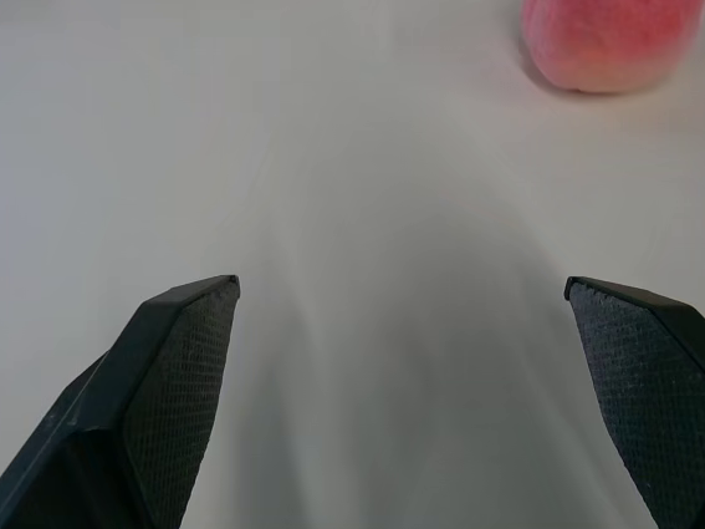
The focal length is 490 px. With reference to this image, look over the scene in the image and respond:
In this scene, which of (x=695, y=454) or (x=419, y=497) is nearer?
(x=695, y=454)

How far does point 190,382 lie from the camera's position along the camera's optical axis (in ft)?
0.253

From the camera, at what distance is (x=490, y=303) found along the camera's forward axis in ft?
0.446

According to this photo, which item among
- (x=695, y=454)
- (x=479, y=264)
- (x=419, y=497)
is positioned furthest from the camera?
(x=479, y=264)

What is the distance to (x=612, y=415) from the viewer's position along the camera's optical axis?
84mm

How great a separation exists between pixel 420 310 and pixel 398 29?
149 mm

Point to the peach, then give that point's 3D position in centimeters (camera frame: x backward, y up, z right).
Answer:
(613, 21), at (-16.5, 8.4, 9.0)

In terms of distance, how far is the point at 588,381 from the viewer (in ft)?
0.362

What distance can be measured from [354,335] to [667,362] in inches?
3.19

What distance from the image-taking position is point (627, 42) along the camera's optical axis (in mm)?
170

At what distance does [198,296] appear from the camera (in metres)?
0.083

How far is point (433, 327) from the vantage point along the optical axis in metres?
0.136

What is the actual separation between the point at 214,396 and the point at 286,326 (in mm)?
55

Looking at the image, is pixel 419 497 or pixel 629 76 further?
pixel 629 76

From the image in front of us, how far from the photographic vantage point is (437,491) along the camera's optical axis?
10.9 cm

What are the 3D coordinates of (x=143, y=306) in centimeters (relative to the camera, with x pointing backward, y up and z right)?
(-7.6, -0.6, -3.2)

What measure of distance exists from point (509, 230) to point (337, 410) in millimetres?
76

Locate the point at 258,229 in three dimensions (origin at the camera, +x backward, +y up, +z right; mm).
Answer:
(-164, 12, -31)
